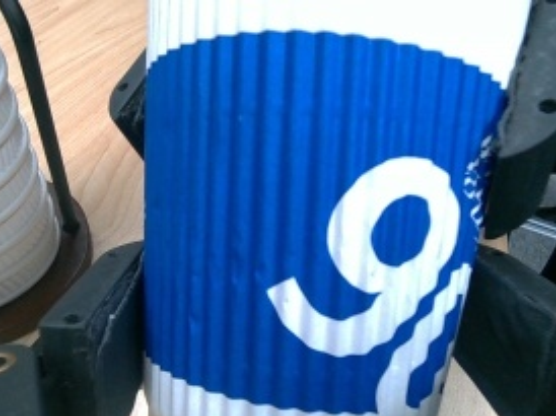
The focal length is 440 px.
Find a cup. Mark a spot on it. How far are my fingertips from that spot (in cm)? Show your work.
Where the fingertips would meet: pixel (292, 268), depth ≈ 11.2 cm
Cup: pixel (309, 252), depth ≈ 6.0 cm
Ahead = object depth - fingertip depth = 6.0 - 11.2 = -5.2 cm
Right of the fingertips ≈ -0.3 cm
Down from the fingertips ≈ -0.5 cm
Distance = √(ahead² + right² + down²) = √((-5.2)² + (-0.3)² + (-0.5)²) = 5.2 cm
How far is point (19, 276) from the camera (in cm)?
19.2
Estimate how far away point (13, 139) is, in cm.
16.2
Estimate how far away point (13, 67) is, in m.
0.334
